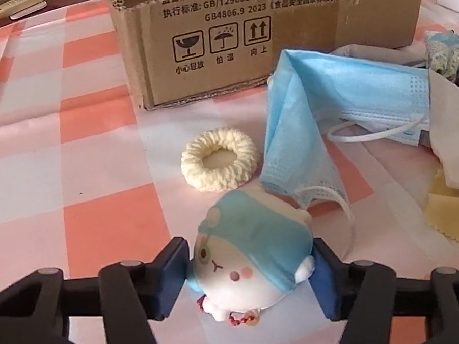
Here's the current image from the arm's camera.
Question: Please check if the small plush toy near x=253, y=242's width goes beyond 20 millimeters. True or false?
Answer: true

